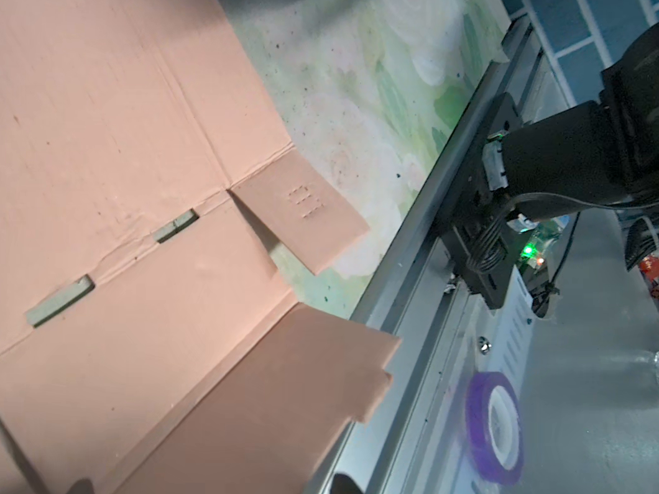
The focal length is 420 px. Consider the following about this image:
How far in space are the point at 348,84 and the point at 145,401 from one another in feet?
0.640

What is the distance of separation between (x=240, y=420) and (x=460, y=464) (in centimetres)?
16.2

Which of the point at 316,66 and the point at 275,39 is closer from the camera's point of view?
the point at 275,39

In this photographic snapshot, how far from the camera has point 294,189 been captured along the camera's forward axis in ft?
0.582

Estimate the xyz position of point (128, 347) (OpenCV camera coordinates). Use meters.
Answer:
(-0.060, 0.029, 0.114)

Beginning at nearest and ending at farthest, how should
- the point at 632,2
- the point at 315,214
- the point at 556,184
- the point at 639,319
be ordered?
the point at 315,214 → the point at 556,184 → the point at 632,2 → the point at 639,319

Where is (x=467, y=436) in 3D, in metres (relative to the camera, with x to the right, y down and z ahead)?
(0.069, 0.095, 0.253)

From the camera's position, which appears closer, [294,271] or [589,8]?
[294,271]

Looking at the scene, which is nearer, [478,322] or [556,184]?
[478,322]

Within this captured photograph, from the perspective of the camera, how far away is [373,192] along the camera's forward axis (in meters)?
0.243

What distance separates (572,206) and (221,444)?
29.1 cm

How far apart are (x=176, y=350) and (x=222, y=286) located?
0.094ft

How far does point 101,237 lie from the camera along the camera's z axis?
0.375 ft

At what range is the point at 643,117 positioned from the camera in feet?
0.938

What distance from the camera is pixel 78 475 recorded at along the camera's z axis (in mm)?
96

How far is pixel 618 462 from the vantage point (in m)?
0.443

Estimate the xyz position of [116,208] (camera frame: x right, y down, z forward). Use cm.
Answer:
(-6.7, -1.1, 12.0)

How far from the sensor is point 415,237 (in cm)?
26.8

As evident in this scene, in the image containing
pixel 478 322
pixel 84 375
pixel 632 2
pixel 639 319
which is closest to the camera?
pixel 84 375

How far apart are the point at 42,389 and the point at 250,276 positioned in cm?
8.2

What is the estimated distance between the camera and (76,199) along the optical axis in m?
0.110

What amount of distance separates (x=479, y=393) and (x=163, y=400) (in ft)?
0.631

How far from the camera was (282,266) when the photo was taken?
0.174 meters
